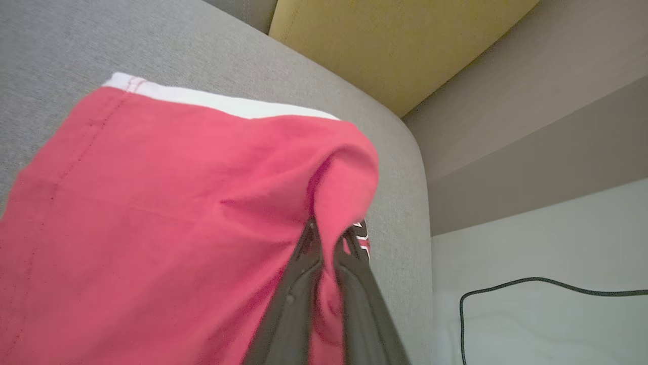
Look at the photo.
**Question:** Let me know the depth of point (542, 104). (Unit: mm)
**Answer:** About 314 mm from the camera.

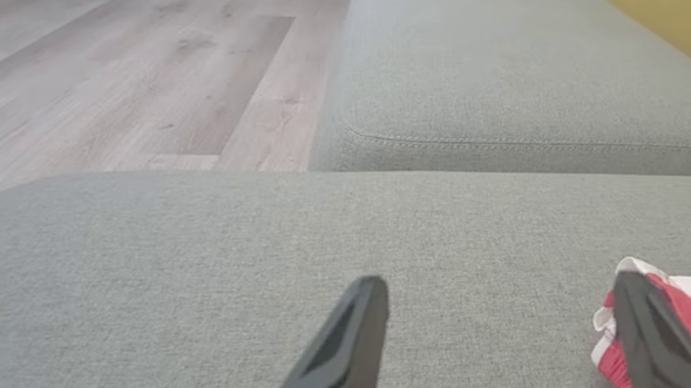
**Question:** Let me know the depth of point (530, 387). (Unit: mm)
**Answer:** About 234 mm from the camera.

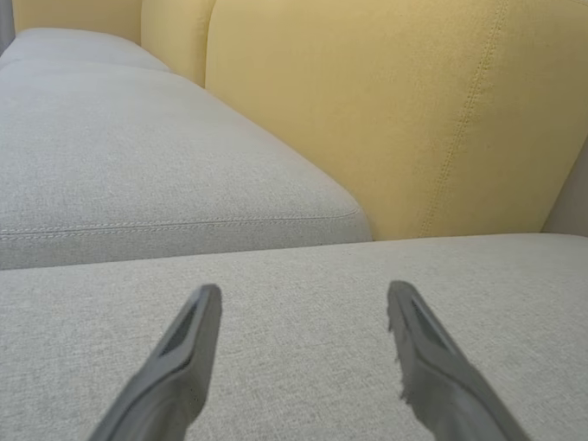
**Question:** Let me know the depth of point (284, 154). (Unit: mm)
**Answer:** About 730 mm from the camera.

